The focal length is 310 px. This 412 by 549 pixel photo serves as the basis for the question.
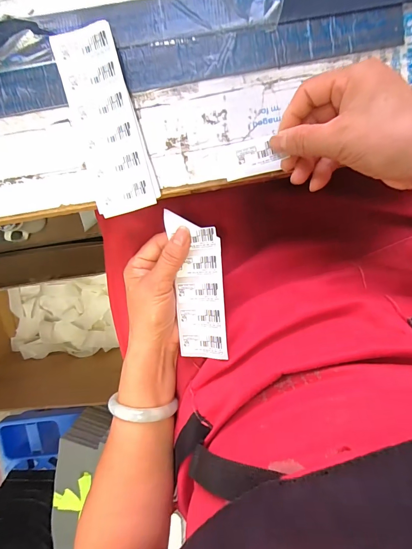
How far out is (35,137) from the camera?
29.1 cm

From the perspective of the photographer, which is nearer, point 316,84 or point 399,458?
point 399,458

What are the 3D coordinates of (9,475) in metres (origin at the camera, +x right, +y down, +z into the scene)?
(-0.629, 0.642, 1.000)

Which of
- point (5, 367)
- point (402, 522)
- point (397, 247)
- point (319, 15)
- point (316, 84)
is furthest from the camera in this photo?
point (5, 367)

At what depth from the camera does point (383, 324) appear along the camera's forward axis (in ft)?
0.82

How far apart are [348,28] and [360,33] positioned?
0.036 feet

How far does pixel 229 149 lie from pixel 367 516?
276 mm

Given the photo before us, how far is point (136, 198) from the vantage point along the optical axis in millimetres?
283

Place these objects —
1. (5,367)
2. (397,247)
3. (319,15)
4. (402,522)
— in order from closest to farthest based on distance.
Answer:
(402,522)
(319,15)
(397,247)
(5,367)

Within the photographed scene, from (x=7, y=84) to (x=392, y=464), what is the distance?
1.335 feet

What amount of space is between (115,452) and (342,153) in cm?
32.3

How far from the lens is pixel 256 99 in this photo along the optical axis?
11.14 inches

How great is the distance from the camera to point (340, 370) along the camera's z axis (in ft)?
0.77

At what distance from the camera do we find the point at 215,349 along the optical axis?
301 millimetres

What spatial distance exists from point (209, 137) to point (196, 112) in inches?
1.00

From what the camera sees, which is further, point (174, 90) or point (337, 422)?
point (174, 90)

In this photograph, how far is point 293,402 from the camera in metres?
0.24

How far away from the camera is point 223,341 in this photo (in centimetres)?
29.6

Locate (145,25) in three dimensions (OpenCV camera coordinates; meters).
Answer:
(-0.054, -0.222, 0.279)

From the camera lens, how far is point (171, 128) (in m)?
0.29

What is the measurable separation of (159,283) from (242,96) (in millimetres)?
186

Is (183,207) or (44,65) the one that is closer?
(44,65)

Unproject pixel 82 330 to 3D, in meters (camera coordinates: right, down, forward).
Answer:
(-0.411, 0.187, 1.037)
